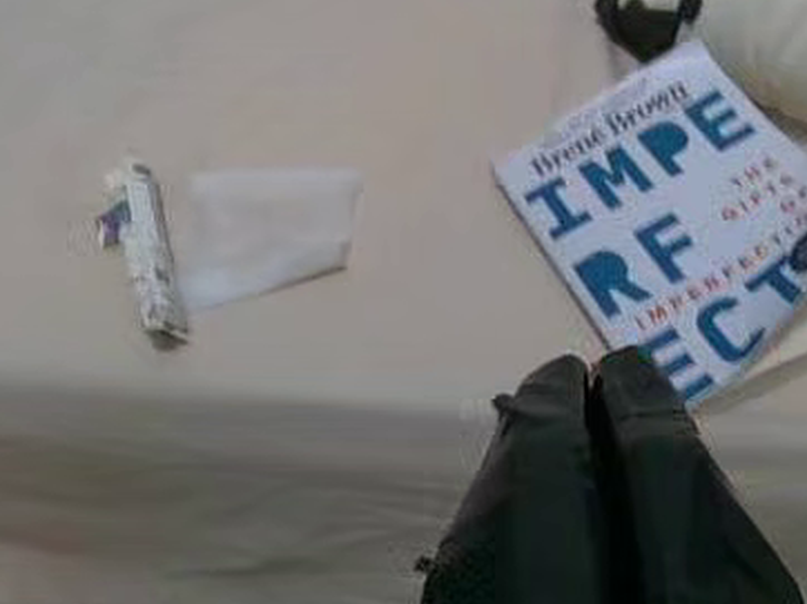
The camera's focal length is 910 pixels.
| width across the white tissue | 3.8 inches |
